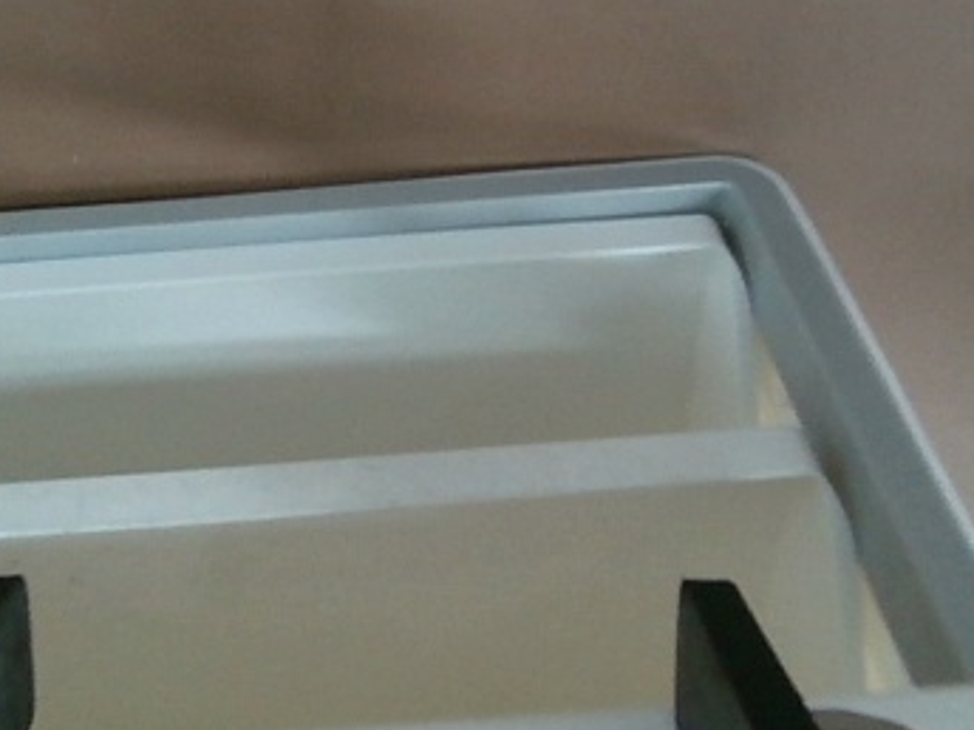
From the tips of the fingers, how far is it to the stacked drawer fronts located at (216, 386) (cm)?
Distance is 13.4 cm.
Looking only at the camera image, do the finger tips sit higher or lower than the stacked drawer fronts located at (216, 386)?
The finger tips are lower in the camera image.
